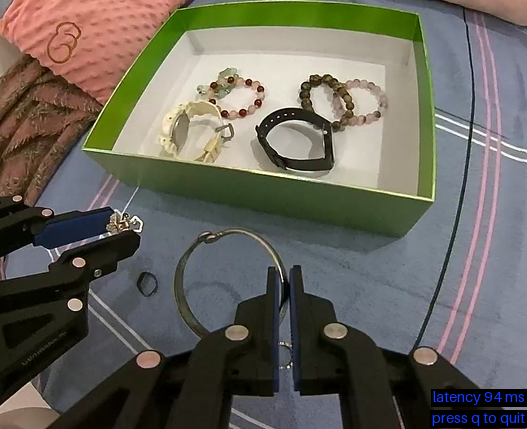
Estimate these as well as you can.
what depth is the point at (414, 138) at 208 millimeters.
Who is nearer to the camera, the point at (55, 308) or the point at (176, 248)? The point at (55, 308).
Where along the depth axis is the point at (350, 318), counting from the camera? 197 millimeters.
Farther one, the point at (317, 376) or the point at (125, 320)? The point at (125, 320).
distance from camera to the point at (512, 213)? 189 millimeters.
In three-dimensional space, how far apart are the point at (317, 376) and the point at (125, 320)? 221 millimeters.
